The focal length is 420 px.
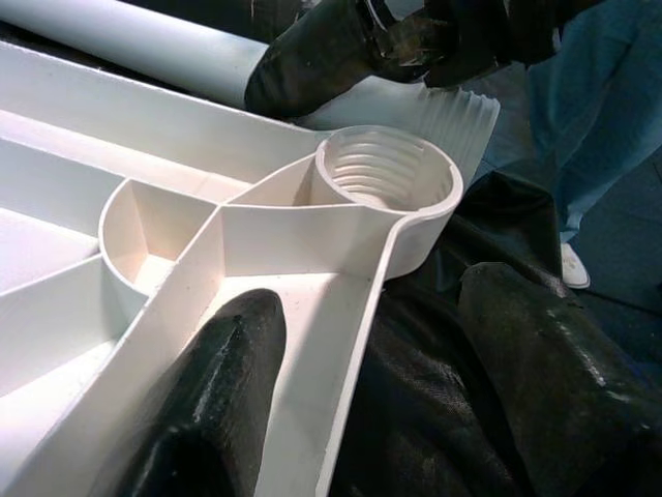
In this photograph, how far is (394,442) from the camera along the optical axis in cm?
13.0

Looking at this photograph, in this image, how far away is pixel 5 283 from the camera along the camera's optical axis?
13.3 centimetres

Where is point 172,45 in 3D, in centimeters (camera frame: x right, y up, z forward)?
(-8.6, 10.6, 21.9)

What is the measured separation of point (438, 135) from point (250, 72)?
96 mm

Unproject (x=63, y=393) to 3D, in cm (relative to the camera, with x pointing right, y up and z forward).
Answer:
(-7.5, -4.0, 11.5)

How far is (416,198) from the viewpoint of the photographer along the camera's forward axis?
0.178 meters

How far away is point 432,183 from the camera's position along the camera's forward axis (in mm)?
173

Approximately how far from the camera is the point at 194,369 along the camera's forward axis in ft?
0.213

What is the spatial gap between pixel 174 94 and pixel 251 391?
141 mm

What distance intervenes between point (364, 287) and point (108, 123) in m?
0.135

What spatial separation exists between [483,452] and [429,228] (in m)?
0.076

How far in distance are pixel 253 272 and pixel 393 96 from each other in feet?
0.326

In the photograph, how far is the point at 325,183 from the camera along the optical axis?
154 mm

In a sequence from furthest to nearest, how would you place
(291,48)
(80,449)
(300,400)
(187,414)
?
1. (291,48)
2. (300,400)
3. (80,449)
4. (187,414)

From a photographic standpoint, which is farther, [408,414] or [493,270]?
[408,414]

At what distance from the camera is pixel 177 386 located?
6.2cm

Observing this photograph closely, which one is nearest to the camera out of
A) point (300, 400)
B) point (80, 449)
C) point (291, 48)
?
point (80, 449)

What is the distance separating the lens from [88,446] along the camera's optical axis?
89 millimetres

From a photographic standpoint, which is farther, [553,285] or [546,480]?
[553,285]

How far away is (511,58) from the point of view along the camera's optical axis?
15.8 cm

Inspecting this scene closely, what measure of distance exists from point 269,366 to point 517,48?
0.462ft

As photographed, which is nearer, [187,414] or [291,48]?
[187,414]

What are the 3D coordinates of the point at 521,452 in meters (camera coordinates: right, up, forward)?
(0.034, -0.038, 0.077)
